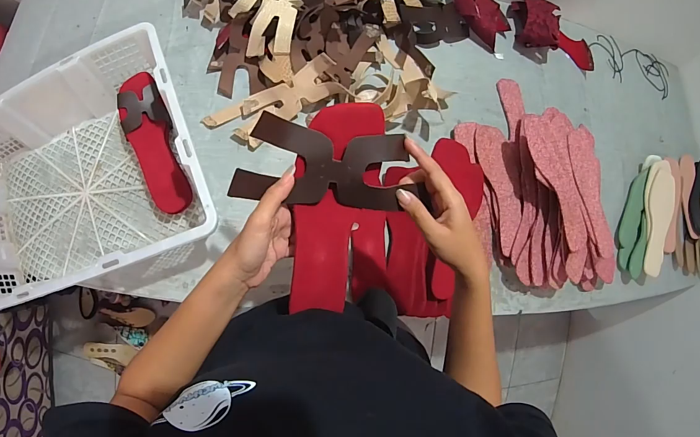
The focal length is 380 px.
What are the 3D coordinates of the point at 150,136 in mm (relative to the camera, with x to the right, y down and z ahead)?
(-318, -131, 547)

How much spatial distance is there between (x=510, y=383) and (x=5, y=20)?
2.110m

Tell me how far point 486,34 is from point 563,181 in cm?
32.8

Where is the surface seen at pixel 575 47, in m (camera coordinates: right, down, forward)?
(0.587, -0.389, 0.762)

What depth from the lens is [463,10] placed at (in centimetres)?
65.7

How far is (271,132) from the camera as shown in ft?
1.135

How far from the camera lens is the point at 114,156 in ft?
1.932

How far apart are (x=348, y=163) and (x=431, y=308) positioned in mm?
359

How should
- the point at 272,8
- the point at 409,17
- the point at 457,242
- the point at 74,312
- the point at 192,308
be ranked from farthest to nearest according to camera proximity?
the point at 74,312 > the point at 409,17 > the point at 272,8 > the point at 457,242 > the point at 192,308

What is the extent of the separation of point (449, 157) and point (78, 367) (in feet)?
4.748

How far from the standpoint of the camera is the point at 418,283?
0.600 meters

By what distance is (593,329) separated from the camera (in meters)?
1.330

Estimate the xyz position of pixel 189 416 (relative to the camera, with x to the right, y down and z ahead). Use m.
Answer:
(-0.093, 0.129, 0.204)

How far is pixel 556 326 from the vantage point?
1.449 meters

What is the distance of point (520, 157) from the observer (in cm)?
68.0

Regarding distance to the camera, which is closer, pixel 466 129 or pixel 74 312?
pixel 466 129

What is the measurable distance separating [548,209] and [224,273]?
0.584 meters

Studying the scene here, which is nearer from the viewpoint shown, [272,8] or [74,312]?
[272,8]

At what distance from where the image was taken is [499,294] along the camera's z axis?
2.214 feet

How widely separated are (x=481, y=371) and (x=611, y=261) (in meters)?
0.503

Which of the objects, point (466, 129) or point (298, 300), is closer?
point (298, 300)

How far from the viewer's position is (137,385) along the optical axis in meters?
0.316

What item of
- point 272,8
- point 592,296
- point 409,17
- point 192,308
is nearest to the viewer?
point 192,308
